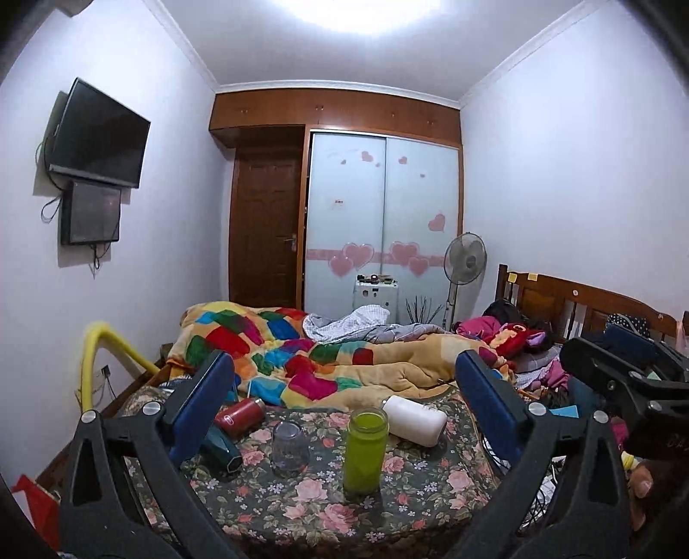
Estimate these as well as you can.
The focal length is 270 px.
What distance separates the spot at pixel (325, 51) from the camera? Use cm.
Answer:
The spot at pixel (325, 51) sits about 157.1 cm away.
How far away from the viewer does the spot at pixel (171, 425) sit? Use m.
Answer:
Its depth is about 0.064 m.
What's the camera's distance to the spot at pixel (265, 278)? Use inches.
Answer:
Close to 117.7 in.
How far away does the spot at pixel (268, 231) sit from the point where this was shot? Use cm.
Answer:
Depth: 292.3 cm.
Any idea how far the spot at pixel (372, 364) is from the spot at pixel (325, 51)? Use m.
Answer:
Somewhere around 2.274 m.
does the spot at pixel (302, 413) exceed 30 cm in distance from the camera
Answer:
Yes
